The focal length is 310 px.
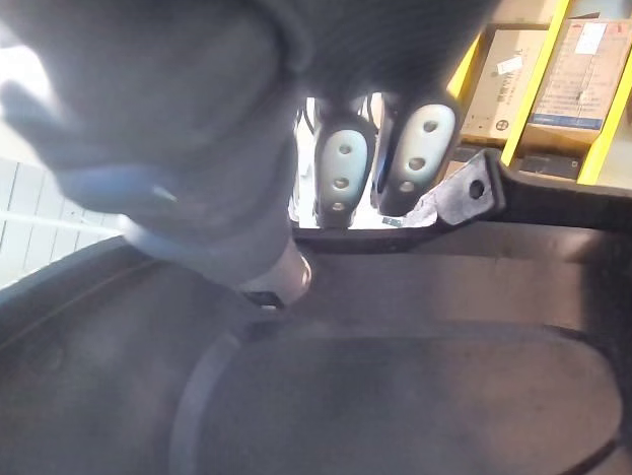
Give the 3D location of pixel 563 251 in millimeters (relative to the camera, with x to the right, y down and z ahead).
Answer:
(73, 4, 92)

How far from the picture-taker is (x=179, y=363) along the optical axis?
0.242 ft

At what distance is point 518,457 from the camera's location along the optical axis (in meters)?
0.094

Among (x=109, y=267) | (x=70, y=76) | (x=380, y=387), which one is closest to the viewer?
(x=70, y=76)

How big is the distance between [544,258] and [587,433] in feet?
0.166

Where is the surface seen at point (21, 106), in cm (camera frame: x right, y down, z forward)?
(-2.8, -1.3, 2.9)

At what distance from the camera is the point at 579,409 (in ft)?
0.283

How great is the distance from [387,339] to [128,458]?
7.6cm

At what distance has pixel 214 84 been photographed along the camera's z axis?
0.031 m

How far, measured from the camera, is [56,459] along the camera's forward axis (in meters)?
0.061

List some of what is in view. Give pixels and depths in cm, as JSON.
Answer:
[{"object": "housing", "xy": [399, 397], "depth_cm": 8.2}]

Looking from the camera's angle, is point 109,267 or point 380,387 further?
point 380,387

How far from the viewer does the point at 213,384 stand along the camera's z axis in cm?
7.6

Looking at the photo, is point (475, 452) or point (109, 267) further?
point (475, 452)

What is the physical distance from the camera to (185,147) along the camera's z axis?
0.033 metres

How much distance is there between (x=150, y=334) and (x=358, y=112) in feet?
0.214

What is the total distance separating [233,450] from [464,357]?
0.067m

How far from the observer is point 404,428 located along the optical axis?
8.1 centimetres
